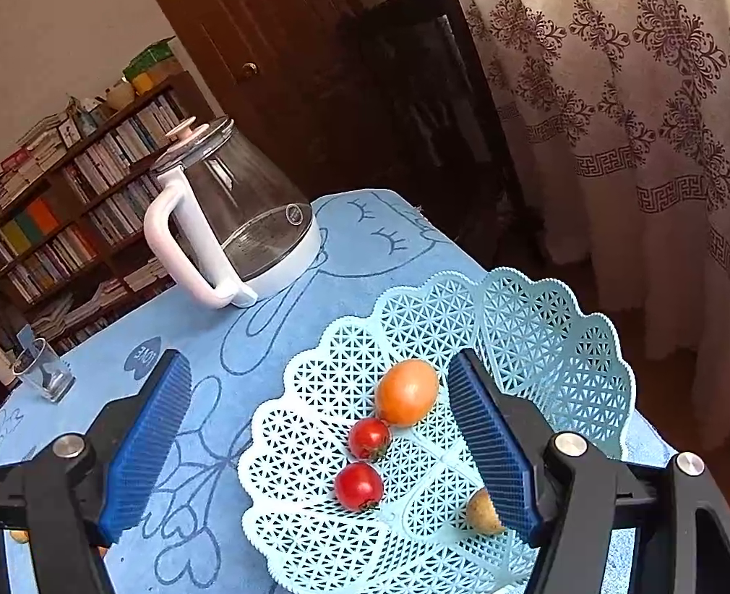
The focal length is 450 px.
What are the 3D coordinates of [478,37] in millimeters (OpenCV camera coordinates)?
(313, -655, 986)

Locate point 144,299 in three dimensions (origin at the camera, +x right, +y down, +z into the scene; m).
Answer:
(-1.115, 0.036, 2.075)

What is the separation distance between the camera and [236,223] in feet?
1.485

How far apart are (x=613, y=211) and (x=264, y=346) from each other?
2.527 feet

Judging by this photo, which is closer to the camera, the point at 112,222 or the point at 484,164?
the point at 484,164

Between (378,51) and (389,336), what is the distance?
113.6 centimetres

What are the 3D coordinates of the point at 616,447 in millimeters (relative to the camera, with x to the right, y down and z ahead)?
(110, 67, 163)

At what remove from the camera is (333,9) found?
165.8 cm

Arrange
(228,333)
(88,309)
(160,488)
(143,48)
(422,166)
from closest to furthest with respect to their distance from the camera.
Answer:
(160,488) < (228,333) < (422,166) < (143,48) < (88,309)

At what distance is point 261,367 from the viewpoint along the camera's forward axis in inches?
15.32

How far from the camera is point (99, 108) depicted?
1.590 m

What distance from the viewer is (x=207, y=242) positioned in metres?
0.430

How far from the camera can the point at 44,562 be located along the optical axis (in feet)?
0.147

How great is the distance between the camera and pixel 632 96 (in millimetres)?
533

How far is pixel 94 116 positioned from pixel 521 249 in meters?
1.837

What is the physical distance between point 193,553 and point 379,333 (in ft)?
0.682

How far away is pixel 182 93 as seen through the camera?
1.636 metres

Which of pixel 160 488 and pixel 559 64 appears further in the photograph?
pixel 559 64

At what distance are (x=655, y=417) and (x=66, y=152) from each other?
2.338 m

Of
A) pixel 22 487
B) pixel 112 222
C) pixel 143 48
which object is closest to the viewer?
pixel 22 487

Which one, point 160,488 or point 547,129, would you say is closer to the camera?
point 160,488

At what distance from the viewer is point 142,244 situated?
200.8cm

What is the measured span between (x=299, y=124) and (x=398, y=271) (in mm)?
1736
